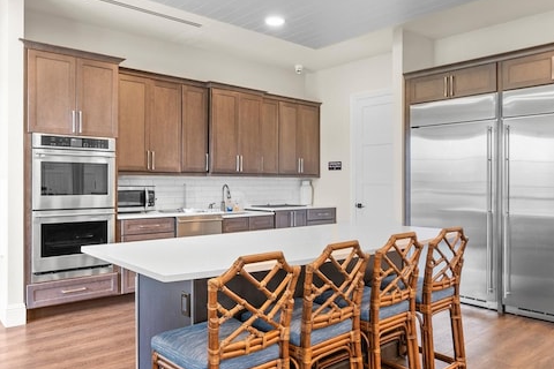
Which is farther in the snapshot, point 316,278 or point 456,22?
point 456,22

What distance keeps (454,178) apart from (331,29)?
2015mm

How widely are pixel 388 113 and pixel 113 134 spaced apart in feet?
11.4

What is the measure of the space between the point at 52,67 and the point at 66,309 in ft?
7.48

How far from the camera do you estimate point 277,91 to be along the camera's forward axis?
6.66 meters

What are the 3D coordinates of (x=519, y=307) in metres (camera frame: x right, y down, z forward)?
(2.19, 1.11, 4.21)

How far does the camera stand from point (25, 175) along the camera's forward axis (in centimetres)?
380

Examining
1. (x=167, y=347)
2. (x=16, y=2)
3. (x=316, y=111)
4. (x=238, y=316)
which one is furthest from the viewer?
(x=316, y=111)

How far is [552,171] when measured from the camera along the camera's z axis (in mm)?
3979

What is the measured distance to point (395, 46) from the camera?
5.07 meters

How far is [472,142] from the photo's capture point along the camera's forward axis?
4.43m

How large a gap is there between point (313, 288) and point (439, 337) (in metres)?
2.13

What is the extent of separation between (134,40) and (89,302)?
9.66ft

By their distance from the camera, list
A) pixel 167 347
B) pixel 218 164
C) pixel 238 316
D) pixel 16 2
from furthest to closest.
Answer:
pixel 218 164 → pixel 16 2 → pixel 238 316 → pixel 167 347

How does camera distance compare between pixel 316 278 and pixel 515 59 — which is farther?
pixel 515 59

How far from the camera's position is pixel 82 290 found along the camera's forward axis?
13.5ft

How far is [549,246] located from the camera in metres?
4.01

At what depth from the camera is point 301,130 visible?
6568 millimetres

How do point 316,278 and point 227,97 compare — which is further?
point 227,97

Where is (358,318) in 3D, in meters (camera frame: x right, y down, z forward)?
(0.40, 0.66, 2.24)

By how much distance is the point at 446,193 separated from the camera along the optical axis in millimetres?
4642

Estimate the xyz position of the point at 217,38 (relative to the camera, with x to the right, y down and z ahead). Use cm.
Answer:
(-71, -174, 527)

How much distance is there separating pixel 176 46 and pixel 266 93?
1.35 meters
